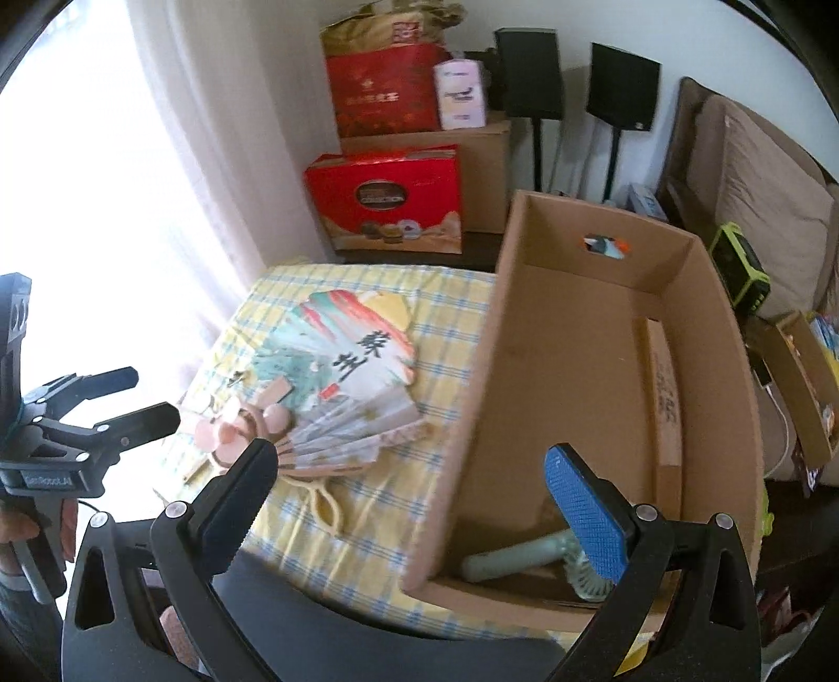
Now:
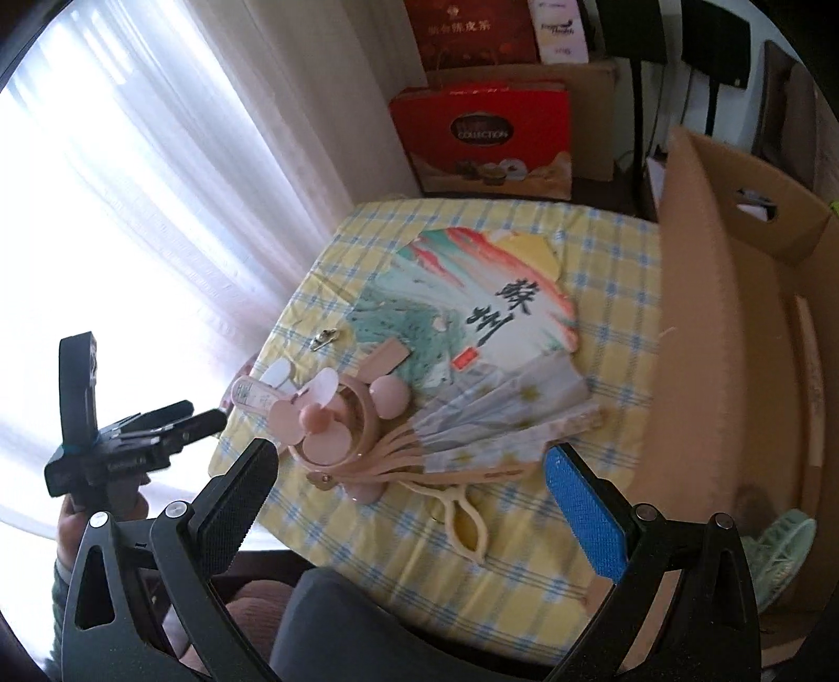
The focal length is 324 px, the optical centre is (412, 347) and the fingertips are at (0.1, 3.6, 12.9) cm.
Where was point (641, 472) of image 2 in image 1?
[457, 473]
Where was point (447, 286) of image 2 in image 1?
[323, 338]
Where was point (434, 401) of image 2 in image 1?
[306, 421]
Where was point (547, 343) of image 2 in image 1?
[390, 378]
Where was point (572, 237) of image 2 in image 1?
[425, 294]
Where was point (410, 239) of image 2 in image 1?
[302, 299]
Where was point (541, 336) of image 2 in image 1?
[386, 373]
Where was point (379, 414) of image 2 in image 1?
[269, 430]
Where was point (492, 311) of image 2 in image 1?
[352, 356]
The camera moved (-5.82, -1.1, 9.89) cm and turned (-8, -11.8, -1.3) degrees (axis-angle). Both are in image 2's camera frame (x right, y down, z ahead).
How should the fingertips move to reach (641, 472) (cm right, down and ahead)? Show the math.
In image 1: (457, 473)
Lens distortion: too large to triangulate
Depth by eye ≈ 15.5 cm
Right of the camera ≈ 14.4 cm
Down from the camera ≈ 7.8 cm
From the fingertips = (right, down, depth) - fingertips = (14.4, 7.8, 15.5) - (0.1, 3.6, 12.9) = (14.3, 4.2, 2.6) cm
Between the fingers? no
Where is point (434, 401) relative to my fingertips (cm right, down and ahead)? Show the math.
In image 1: (306, 421)
Lens distortion: too large to triangulate
Depth by eye ≈ 23.8 cm
Right of the camera = (x - centre x) * depth / focal length = (434 - 412) * 23.8 / 324 = 1.6 cm
Down from the camera = (y - centre y) * depth / focal length = (401 - 347) * 23.8 / 324 = 4.0 cm
From the fingertips = (right, down, depth) - fingertips = (1.6, 4.0, 23.8) - (0.1, 3.6, 12.9) = (1.5, 0.4, 10.9) cm
Between the fingers? no
